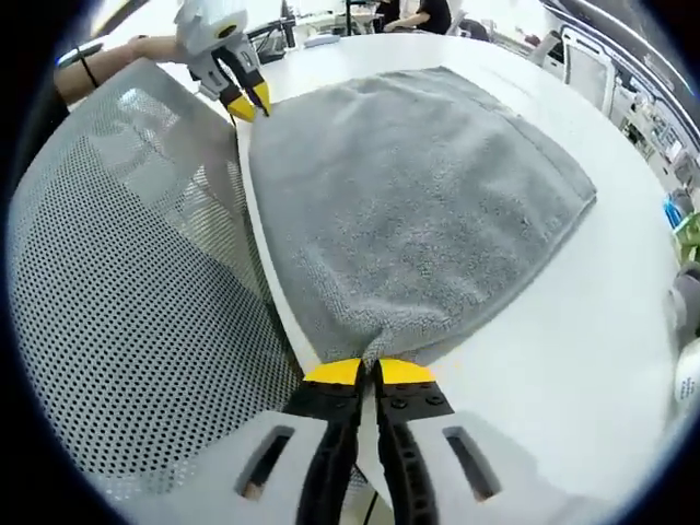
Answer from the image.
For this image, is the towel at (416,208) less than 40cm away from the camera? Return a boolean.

true

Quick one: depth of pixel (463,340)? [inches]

about 5.0in

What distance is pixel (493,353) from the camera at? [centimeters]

about 12.0cm

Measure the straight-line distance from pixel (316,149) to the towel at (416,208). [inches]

about 4.5in

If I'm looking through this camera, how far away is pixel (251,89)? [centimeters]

about 21.2cm

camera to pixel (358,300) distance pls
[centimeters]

about 13.9cm

